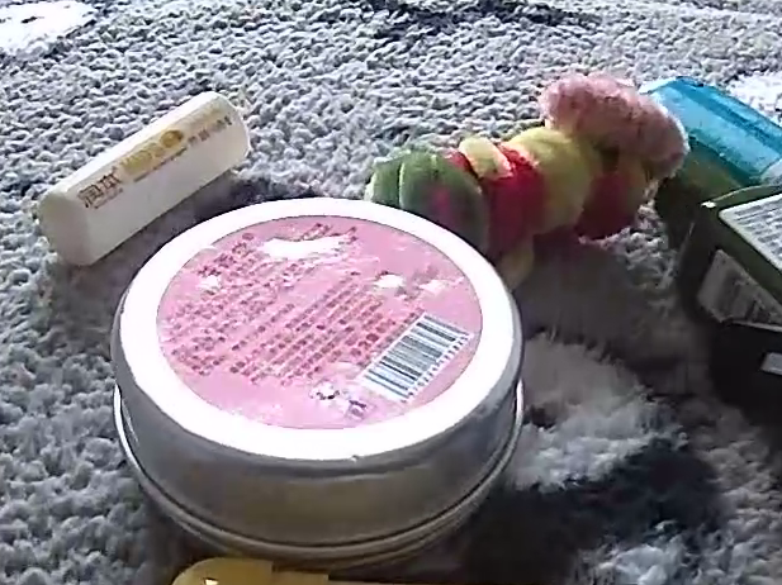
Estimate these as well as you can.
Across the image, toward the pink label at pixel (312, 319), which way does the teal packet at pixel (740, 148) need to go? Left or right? left
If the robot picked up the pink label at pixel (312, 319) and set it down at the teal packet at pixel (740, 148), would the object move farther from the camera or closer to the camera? farther
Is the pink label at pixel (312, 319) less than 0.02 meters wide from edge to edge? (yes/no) no
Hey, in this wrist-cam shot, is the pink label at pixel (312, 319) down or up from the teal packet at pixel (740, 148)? down
